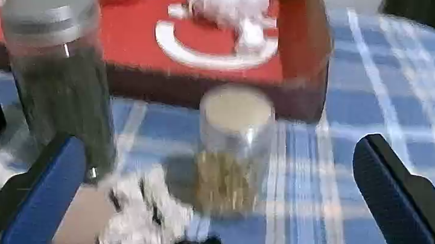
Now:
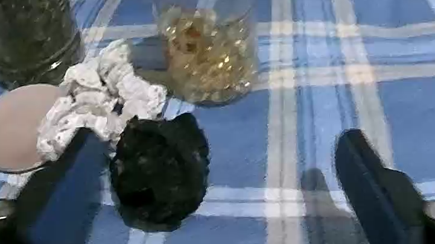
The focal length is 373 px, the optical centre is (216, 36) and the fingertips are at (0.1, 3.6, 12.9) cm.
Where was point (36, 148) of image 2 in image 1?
out of view
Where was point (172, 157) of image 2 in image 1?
out of view
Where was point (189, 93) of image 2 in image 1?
[208, 212]
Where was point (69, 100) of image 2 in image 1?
[121, 211]
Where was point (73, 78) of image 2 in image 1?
[121, 190]
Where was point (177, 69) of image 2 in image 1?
[202, 194]
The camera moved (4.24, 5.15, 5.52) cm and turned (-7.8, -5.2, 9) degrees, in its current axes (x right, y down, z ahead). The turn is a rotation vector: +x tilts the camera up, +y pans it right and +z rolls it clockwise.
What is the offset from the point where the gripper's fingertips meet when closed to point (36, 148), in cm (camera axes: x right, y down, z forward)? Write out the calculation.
Same point in image 1: out of view, so can't triangulate
Estimated depth ≈ 14.5 cm
Right of the camera ≈ -7.9 cm
Down from the camera ≈ 4.9 cm
From the fingertips = (right, down, depth) − fingertips = (-7.9, 4.9, 14.5) − (0.1, 3.6, 12.9) = (-8.0, 1.3, 1.6) cm
Is that point where the fingertips would close? no
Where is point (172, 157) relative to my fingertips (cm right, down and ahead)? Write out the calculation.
Same point in image 1: out of view, so can't triangulate
Estimated depth ≈ 10.9 cm
Right of the camera ≈ -1.4 cm
Down from the camera ≈ 3.7 cm
From the fingertips = (right, down, depth) − fingertips = (-1.4, 3.7, 10.9) − (0.1, 3.6, 12.9) = (-1.5, 0.1, -2.0) cm
Is that point where the fingertips would close? yes
